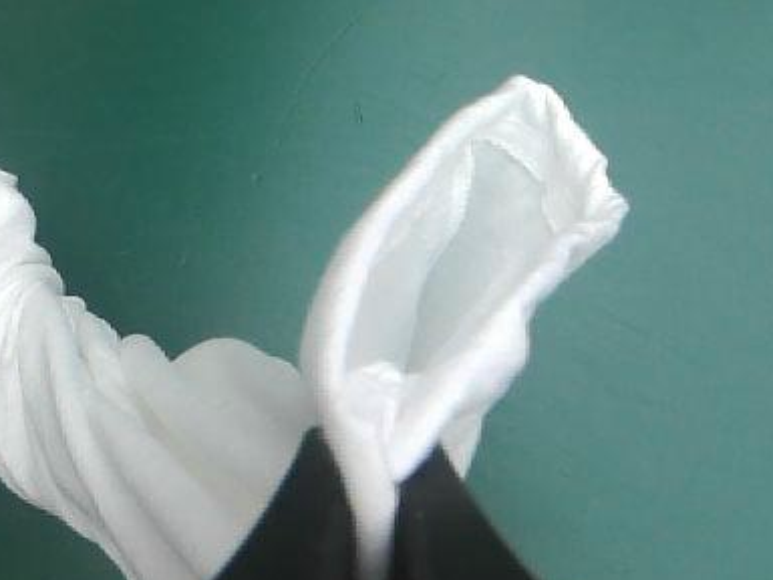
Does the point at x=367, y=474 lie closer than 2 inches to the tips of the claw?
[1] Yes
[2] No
1
